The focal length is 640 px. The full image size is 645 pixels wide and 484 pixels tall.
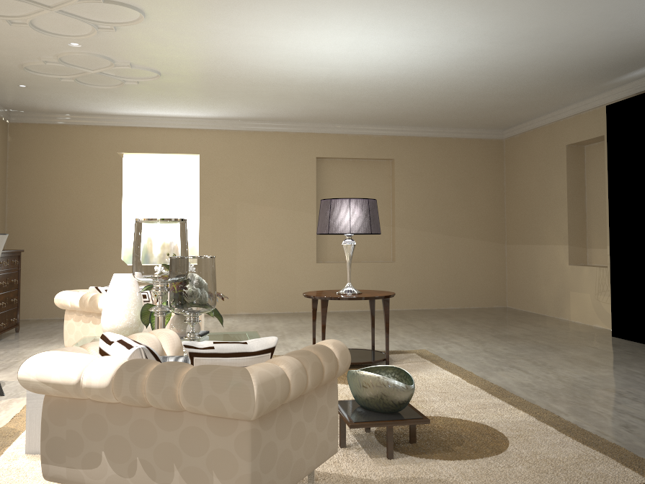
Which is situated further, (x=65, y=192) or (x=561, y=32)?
(x=65, y=192)

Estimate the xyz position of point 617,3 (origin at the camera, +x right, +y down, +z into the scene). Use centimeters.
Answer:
(184, -149, 388)

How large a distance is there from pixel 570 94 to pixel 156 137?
15.5 ft

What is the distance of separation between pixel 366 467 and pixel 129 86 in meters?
4.73

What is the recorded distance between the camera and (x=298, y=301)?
7.99 meters

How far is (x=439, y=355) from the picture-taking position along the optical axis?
16.4 feet

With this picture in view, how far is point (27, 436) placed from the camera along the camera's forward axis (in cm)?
270

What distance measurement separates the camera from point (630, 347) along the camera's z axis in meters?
5.29

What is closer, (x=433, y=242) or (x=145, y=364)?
(x=145, y=364)

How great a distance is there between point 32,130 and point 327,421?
258 inches

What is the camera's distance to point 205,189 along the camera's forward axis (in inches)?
306

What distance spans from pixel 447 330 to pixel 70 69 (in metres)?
4.24

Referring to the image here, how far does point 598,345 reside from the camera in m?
5.37

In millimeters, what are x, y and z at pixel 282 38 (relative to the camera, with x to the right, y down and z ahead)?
(-296, -1489, 4612)

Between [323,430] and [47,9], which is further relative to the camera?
[47,9]

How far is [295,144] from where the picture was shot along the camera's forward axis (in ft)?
26.2

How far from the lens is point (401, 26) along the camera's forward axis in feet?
14.2

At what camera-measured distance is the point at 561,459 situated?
102 inches

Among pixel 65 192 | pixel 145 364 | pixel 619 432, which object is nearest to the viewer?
pixel 145 364

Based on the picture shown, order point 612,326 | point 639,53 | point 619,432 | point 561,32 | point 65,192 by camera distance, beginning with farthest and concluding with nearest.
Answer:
1. point 65,192
2. point 612,326
3. point 639,53
4. point 561,32
5. point 619,432

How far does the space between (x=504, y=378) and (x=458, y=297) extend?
168 inches

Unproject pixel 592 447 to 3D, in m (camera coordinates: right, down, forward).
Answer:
(1.14, 0.87, 2.73)

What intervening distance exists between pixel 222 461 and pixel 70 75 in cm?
486
